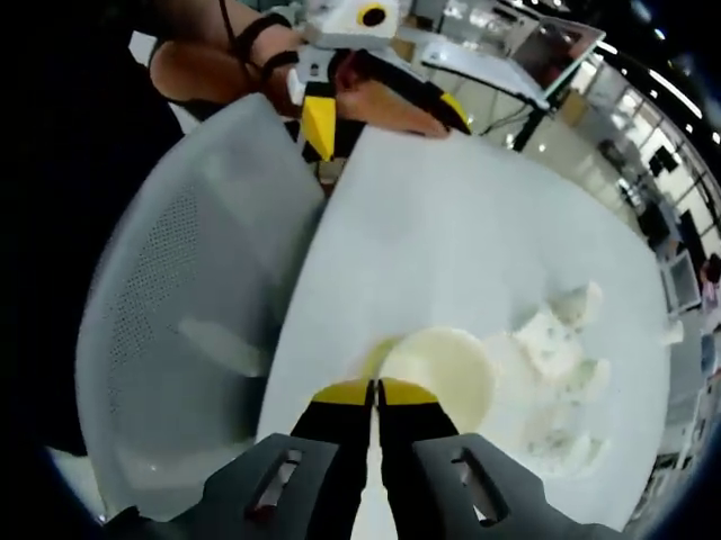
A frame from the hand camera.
pixel (x=471, y=297) camera range ... 27.1 cm
pixel (x=296, y=380) camera depth ... 21.4 cm
pixel (x=249, y=272) distance from viewpoint ... 22.8 cm
range pixel (x=471, y=297) to pixel (x=493, y=291) ... 3.7 cm
distance from pixel (x=288, y=411) to pixel (x=450, y=243) ... 27.3 cm
